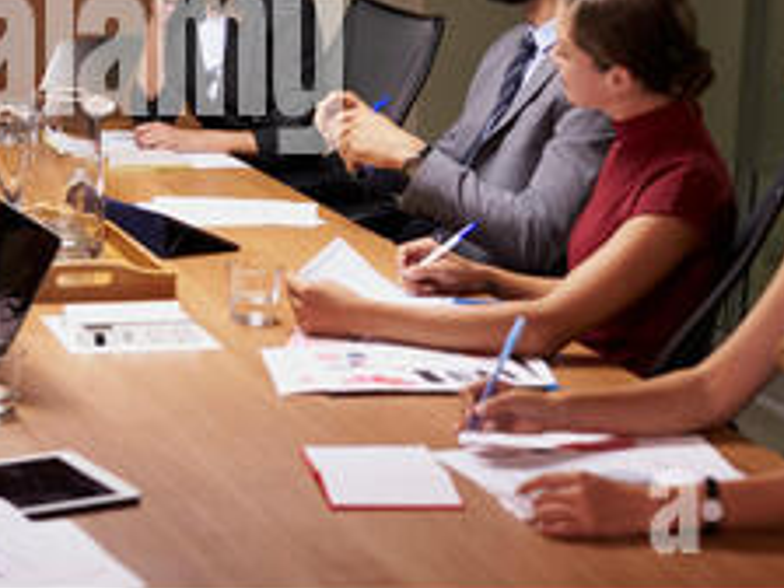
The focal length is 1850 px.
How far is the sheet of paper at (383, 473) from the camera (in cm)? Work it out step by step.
Edges: (314, 478), (453, 478)
Actual size: about 15.9 cm
Size in the image = 453 - 314 = 139 px
Depth = focal length * actual size / size in the image = 1850 * 15.9 / 139 = 211.6 cm
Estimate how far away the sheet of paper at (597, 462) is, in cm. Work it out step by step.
Edges: (472, 483), (742, 471)
Actual size: about 32.1 cm
Size in the image = sqrt((742 - 472)^2 + (483 - 471)^2) = 270 px
Depth = focal length * actual size / size in the image = 1850 * 32.1 / 270 = 219.9 cm
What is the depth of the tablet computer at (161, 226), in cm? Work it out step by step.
Edges: (103, 206), (236, 251)
Actual size: about 25.3 cm
Size in the image = sqrt((236 - 103)^2 + (251 - 206)^2) = 140 px
Depth = focal length * actual size / size in the image = 1850 * 25.3 / 140 = 334.3 cm
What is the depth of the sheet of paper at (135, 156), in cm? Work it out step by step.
Edges: (106, 163), (245, 163)
Actual size: about 32.4 cm
Size in the image = 245 - 106 = 139 px
Depth = focal length * actual size / size in the image = 1850 * 32.4 / 139 = 431.2 cm
